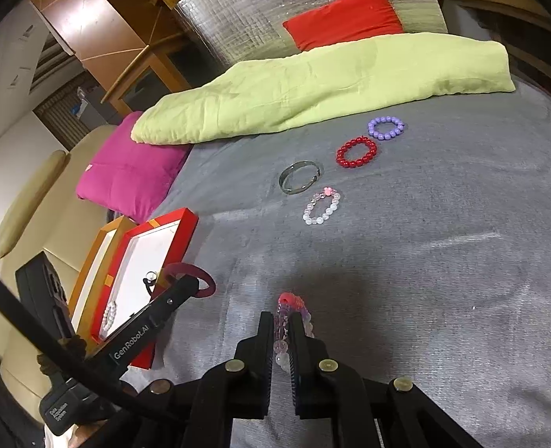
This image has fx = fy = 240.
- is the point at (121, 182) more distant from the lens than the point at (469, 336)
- yes
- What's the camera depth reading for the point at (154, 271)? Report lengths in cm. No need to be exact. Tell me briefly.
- The depth is 38cm.
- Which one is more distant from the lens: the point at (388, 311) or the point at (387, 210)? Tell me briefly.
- The point at (387, 210) sits farther back.
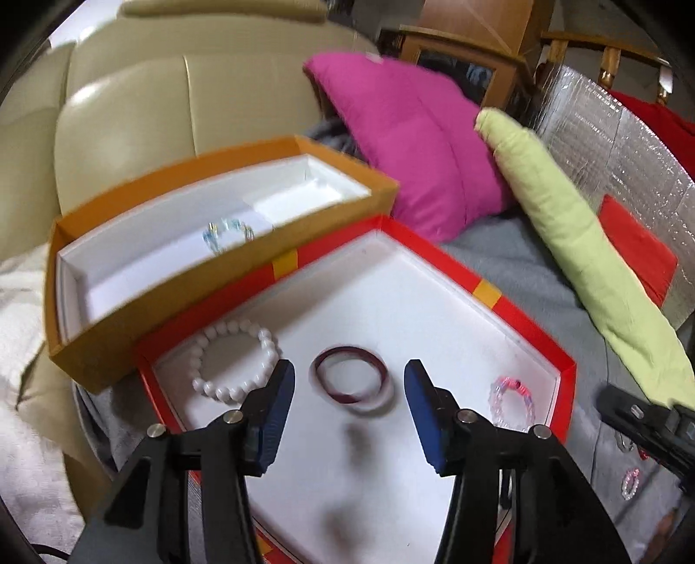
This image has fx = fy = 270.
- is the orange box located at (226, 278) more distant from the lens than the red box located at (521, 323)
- no
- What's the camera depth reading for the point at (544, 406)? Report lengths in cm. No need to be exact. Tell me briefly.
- The depth is 17cm.
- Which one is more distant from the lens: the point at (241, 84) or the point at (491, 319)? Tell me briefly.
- The point at (241, 84) sits farther back.
